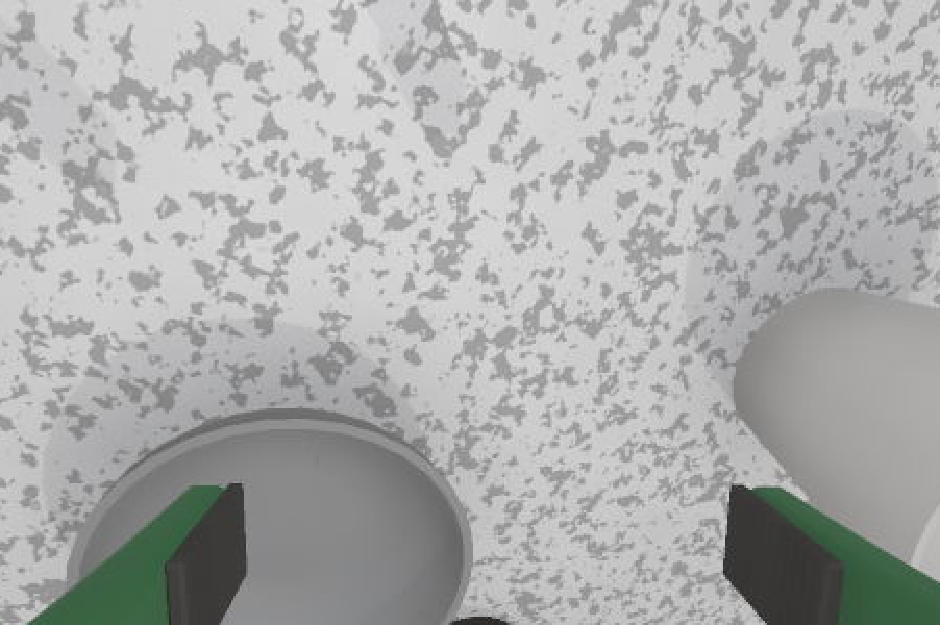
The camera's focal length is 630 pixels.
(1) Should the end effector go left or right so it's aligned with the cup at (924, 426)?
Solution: Right
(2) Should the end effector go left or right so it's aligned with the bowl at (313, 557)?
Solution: Left
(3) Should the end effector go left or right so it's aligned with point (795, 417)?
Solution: Right
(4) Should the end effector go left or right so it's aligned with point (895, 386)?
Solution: Right
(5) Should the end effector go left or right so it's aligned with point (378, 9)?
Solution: Left
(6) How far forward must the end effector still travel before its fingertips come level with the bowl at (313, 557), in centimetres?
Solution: 10.6 centimetres
